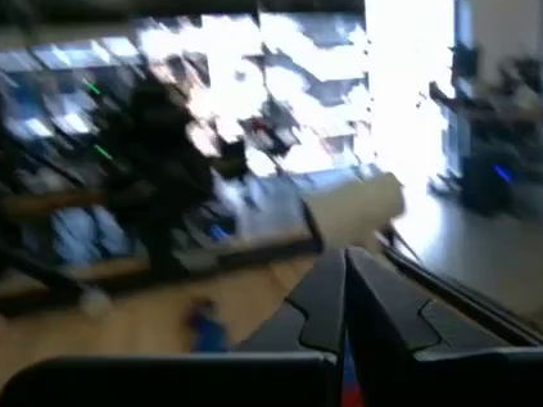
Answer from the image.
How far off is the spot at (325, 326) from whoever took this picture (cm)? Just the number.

6.5

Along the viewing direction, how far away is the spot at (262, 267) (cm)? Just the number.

75.7

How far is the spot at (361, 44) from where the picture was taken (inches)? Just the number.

171.6

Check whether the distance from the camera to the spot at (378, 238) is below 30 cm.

No.

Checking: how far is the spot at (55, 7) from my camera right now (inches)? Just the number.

148.7

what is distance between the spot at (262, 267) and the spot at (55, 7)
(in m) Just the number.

3.979

